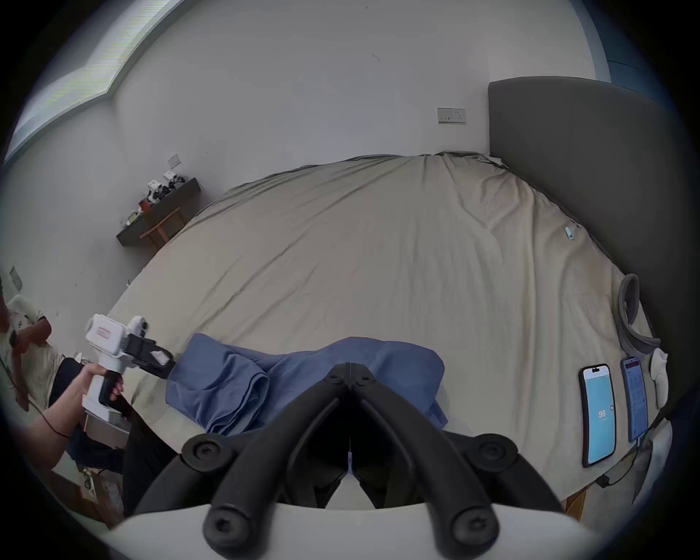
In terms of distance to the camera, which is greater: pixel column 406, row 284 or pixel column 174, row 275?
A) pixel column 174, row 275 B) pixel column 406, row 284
A)
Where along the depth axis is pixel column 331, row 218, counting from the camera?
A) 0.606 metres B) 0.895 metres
A)
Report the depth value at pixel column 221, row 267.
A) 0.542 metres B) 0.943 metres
A)
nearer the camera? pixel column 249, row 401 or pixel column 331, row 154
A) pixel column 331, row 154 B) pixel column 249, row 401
B)
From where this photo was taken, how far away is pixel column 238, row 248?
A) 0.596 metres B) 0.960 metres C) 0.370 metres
A)
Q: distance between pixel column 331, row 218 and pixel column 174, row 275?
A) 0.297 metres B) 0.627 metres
B)
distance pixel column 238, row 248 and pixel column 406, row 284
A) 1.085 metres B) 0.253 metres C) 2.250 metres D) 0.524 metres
D)
